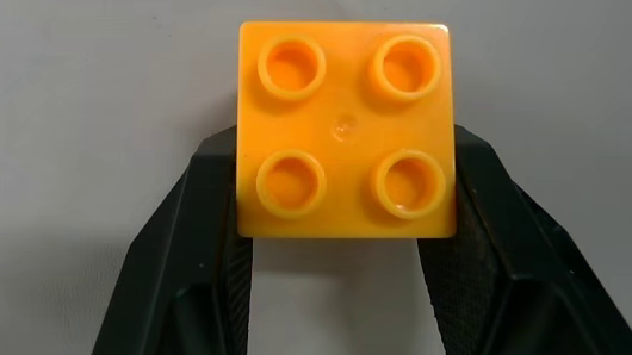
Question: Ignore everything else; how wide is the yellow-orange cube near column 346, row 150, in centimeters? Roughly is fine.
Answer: around 3 centimetres

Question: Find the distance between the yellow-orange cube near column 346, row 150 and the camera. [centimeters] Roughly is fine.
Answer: around 7 centimetres

